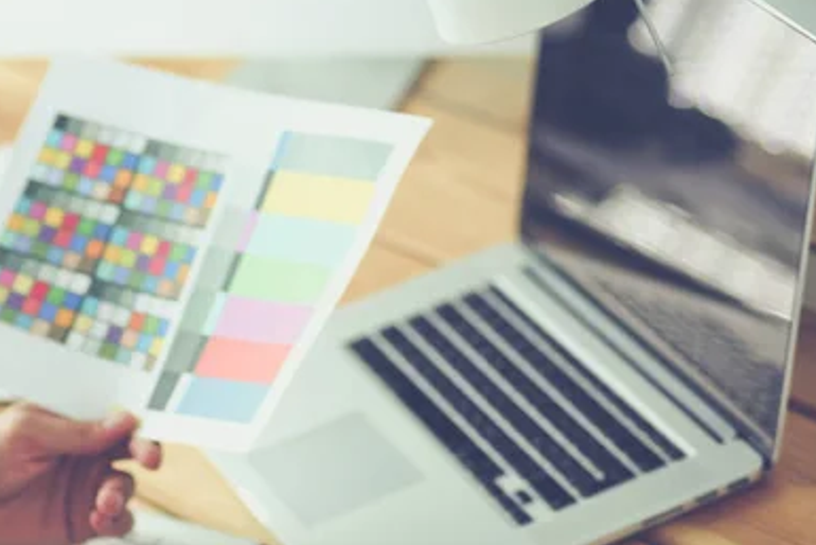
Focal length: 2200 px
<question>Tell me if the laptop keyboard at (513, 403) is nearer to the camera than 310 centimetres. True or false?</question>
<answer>True.</answer>
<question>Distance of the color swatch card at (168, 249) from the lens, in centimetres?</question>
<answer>Depth: 130.5 centimetres.</answer>
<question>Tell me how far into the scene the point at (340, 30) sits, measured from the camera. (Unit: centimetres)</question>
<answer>Somewhere near 151.6 centimetres.</answer>
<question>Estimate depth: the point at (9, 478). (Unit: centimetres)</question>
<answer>Depth: 127.6 centimetres.</answer>
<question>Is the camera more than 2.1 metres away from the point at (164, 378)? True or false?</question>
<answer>False.</answer>
